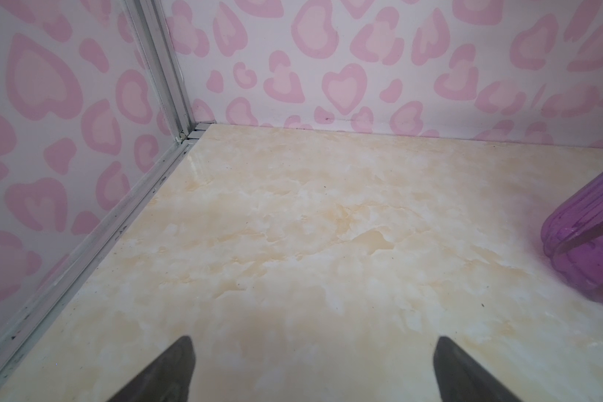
the purple vase distance along gripper axis: 99 mm.
L/R of the purple vase w.r.t. gripper: Right.
